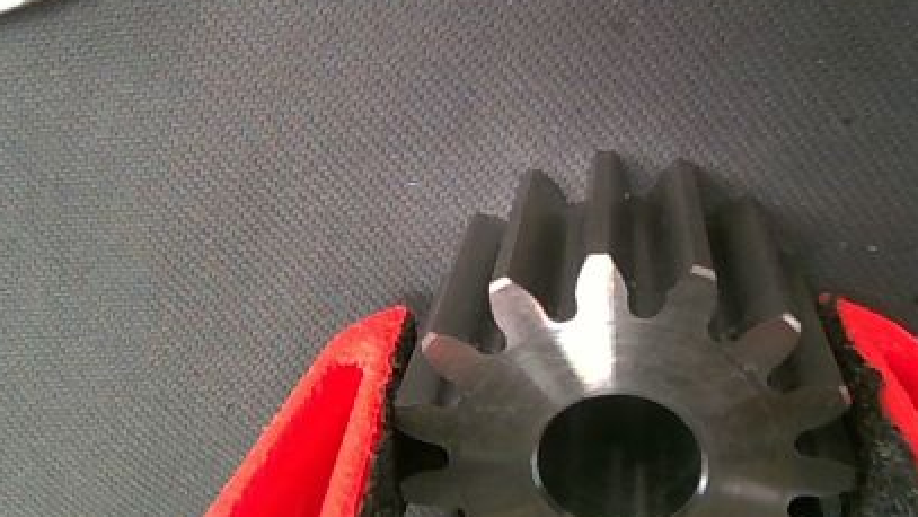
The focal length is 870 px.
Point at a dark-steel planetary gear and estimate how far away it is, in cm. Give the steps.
Position in the image: (623, 375)
Endpoints: (431, 307), (846, 489)
Apparent size = sqrt((846 - 431)^2 + (489 - 307)^2) = 453 px
Actual size: about 4.1 cm
Distance from the camera = focal length * actual size / apparent size = 870 * 4.1 / 453 = 7.9 cm
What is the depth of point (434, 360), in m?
0.077
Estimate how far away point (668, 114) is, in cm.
9.2
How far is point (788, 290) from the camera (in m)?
0.080
